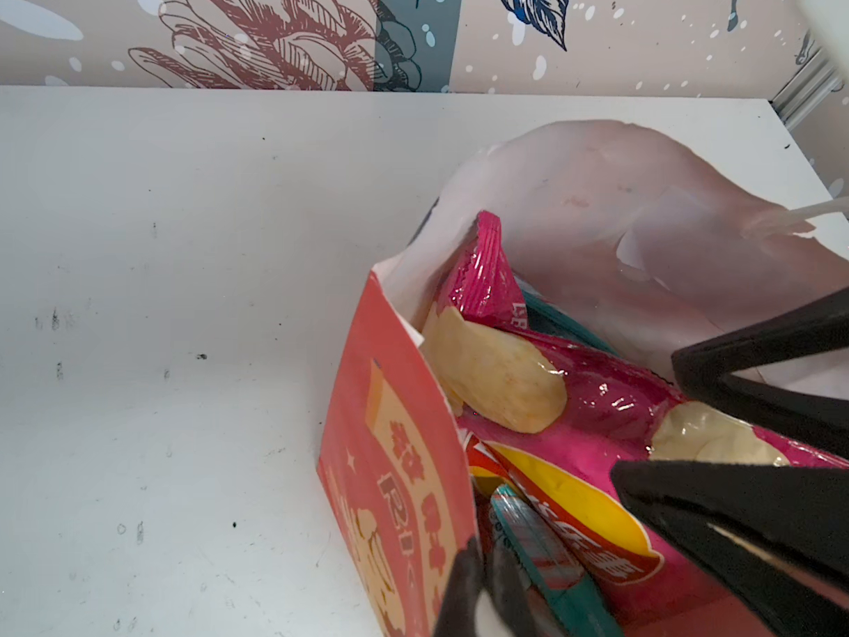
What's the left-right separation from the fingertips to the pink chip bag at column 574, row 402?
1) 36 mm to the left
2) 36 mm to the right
2

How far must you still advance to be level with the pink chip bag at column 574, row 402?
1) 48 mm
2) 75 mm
2

